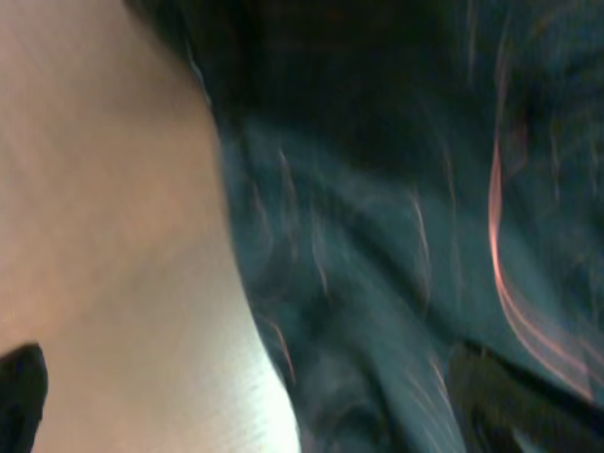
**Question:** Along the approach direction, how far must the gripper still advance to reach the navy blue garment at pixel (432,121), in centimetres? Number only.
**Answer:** 8.8

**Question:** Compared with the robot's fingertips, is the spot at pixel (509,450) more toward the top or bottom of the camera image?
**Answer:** bottom

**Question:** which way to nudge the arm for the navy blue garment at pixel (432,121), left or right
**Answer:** right

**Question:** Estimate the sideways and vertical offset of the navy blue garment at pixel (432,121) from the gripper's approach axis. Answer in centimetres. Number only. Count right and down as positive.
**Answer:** [7.3, -4.2]

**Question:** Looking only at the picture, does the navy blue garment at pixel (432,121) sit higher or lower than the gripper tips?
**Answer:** higher

